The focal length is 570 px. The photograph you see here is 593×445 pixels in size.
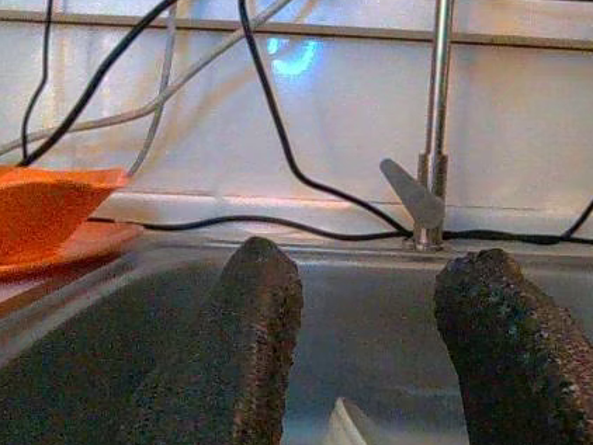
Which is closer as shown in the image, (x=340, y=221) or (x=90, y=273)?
(x=90, y=273)

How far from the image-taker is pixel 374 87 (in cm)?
55.2

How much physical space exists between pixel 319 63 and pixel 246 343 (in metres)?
0.512

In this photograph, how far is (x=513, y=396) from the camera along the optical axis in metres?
0.072

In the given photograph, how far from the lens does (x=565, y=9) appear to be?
0.516 meters

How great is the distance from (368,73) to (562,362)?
51.3 cm

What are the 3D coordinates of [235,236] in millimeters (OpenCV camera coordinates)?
(-56, 13, 534)

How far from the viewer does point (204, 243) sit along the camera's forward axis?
19.76 inches

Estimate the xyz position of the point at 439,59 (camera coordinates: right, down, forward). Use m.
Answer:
(0.126, -0.143, 0.490)

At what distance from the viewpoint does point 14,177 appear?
48.2 cm

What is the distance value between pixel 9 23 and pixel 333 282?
0.400 m

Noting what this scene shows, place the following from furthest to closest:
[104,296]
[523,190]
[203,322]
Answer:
[523,190], [104,296], [203,322]

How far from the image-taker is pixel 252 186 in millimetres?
573

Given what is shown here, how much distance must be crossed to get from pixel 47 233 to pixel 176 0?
0.241 m

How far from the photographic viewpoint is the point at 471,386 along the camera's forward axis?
9.0 cm

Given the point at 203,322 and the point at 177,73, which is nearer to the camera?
the point at 203,322

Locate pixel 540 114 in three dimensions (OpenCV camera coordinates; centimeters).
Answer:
(24.6, -10.9, 55.4)

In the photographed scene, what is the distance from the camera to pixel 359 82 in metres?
0.552

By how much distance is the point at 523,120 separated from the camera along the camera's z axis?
55.6 centimetres

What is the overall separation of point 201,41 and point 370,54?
0.533 ft

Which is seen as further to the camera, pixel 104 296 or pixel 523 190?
pixel 523 190

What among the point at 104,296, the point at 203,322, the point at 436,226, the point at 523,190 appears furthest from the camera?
the point at 523,190

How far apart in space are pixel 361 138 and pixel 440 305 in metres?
0.467
